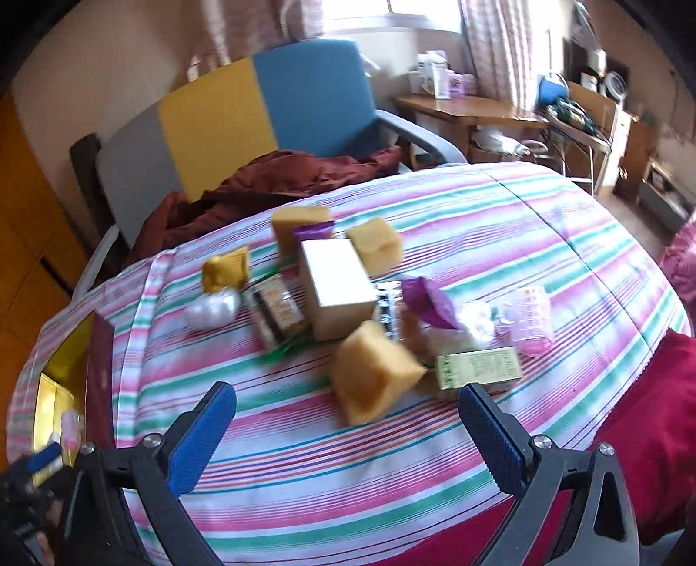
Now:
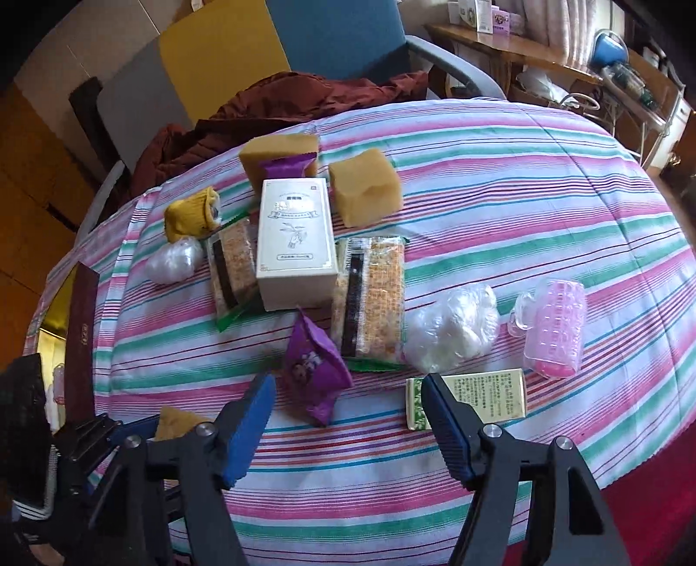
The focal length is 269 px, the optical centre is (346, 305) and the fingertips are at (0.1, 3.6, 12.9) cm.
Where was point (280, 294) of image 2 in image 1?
[331, 327]
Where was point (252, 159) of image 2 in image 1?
[281, 225]
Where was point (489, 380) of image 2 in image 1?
[491, 354]
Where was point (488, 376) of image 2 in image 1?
[490, 352]
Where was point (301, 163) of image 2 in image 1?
[325, 229]
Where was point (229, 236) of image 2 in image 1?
[267, 288]
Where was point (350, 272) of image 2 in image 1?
[380, 307]
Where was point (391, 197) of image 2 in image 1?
[397, 251]
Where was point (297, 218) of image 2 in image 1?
[339, 269]
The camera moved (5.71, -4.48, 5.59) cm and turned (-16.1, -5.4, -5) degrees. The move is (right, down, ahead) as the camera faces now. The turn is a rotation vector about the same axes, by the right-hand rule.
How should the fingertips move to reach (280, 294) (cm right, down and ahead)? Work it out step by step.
In image 1: (331, 327)
Lens distortion: small
Corrected for the turn = (331, 327) rotated by (16.1, 5.4, 5) degrees = (358, 250)
Shift in x = 358 - 280 = 78 px
Pixels from centre = 358 - 346 = 12 px
Depth = (focal length * move right - pixels from centre * move ahead) / shift = (269 * 5.71 - 12 * 5.59) / 78 = (1535.99 - 67.08) / 78 = 1468.91 / 78 = 18.8 cm
Right of the camera = (x - centre x) * depth / focal length = (280 - 346) * 18.8 / 269 = -4.6 cm
Down from the camera = (y - centre y) * depth / focal length = (294 - 305) * 18.8 / 269 = -0.8 cm
Offset = (right, down, depth) - fingertips = (-4.6, -0.8, 18.8) - (0.1, 3.6, 12.9) = (-4.7, -4.4, 5.9) cm
Between the fingers? no
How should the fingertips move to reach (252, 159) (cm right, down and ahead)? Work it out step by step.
In image 1: (281, 225)
Lens distortion: too large to triangulate
Depth ≈ 23.6 cm
Right of the camera ≈ -9.8 cm
Down from the camera ≈ -15.2 cm
Offset = (right, down, depth) - fingertips = (-9.8, -15.2, 23.6) - (0.1, 3.6, 12.9) = (-9.9, -18.8, 10.7) cm
Between the fingers? no
